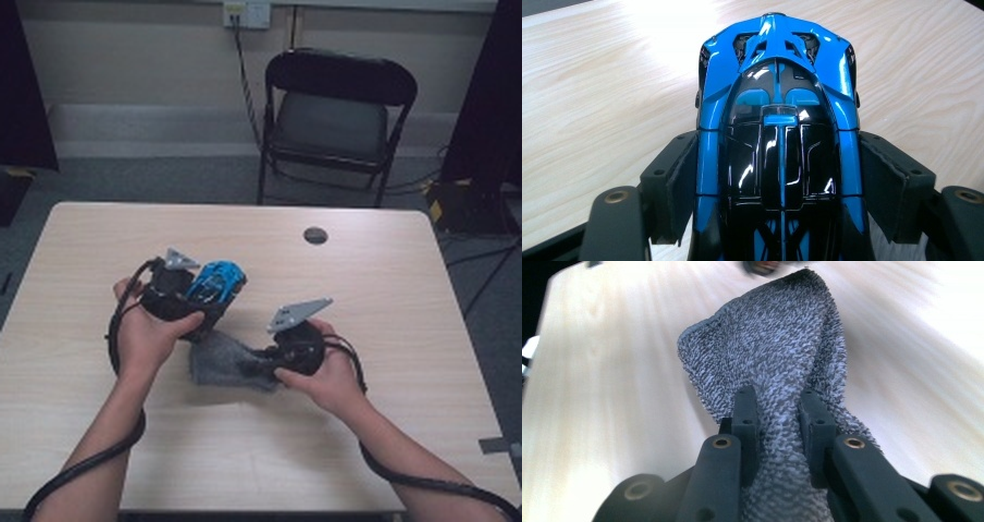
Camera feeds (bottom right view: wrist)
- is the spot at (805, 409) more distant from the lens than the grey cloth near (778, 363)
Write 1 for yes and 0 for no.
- 0
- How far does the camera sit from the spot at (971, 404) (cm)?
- 13.8cm
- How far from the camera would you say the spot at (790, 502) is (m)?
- 0.075m
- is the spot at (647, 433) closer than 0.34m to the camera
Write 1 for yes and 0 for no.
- 1
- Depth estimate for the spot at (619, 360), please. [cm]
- 22.3cm
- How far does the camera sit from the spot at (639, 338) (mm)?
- 234mm
